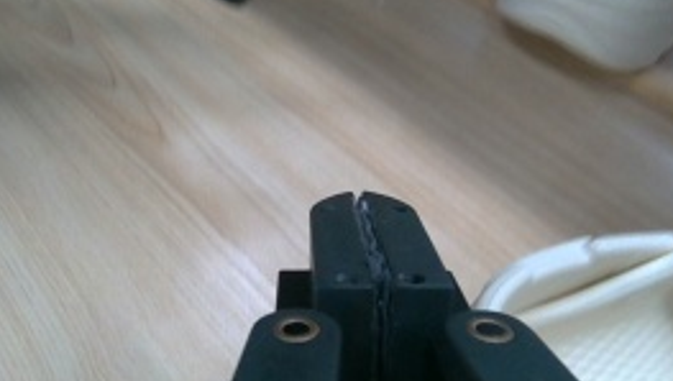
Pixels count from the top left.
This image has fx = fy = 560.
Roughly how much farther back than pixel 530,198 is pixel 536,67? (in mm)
About 57 millimetres
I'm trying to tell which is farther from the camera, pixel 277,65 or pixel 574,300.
Pixel 277,65
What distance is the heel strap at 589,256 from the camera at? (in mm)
About 132 millimetres
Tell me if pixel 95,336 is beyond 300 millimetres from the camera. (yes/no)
No
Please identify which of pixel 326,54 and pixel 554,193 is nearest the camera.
Pixel 554,193
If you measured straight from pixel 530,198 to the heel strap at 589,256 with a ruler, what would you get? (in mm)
About 108 millimetres
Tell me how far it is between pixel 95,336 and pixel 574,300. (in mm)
About 144 millimetres
